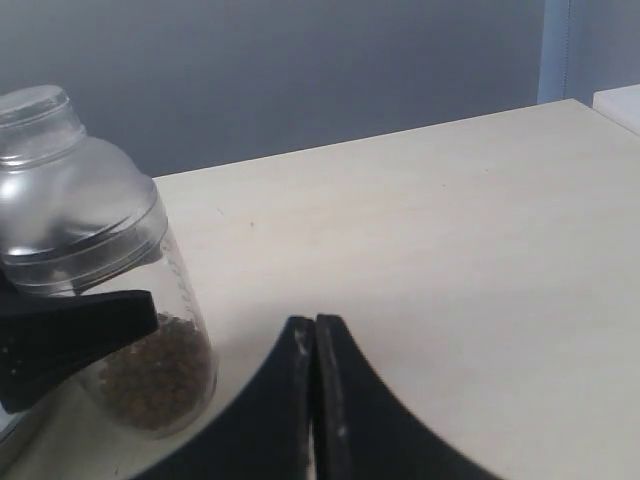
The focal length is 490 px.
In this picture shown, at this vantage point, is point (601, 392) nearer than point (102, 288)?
No

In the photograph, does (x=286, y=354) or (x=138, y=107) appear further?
(x=138, y=107)

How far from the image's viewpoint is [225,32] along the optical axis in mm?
872

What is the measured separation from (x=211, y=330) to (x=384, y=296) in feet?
0.439

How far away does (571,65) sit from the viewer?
90.4 centimetres

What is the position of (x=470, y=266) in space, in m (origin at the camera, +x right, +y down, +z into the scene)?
(0.118, 0.036, 0.385)

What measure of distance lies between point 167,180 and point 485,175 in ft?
1.238

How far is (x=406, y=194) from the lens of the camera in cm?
49.1

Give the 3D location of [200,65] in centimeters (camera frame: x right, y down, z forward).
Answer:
(-21.5, -28.2, 90.3)

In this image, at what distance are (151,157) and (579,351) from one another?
883 millimetres

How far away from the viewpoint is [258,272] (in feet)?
1.402

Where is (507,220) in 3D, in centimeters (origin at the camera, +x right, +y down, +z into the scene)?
(16.3, 0.0, 42.7)

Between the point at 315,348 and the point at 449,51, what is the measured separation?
0.919 m

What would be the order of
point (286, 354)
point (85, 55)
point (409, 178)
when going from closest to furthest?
point (286, 354) < point (409, 178) < point (85, 55)

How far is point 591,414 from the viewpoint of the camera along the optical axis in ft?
0.889

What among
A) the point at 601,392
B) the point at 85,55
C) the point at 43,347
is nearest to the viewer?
the point at 43,347

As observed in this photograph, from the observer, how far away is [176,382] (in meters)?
0.287

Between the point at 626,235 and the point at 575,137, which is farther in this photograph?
the point at 575,137

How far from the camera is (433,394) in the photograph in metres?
0.297

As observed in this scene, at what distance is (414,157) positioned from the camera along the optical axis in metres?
0.554

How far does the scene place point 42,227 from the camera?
21.7 centimetres

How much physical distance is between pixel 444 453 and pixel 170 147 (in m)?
0.997
